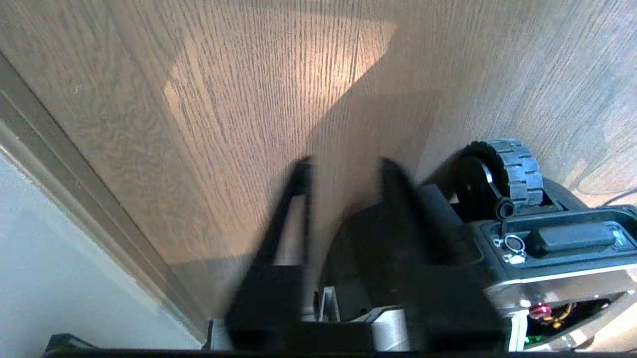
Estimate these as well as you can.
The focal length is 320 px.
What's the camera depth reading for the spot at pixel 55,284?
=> 402 mm
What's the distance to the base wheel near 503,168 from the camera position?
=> 451 mm
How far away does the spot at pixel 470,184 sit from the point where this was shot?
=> 506 mm
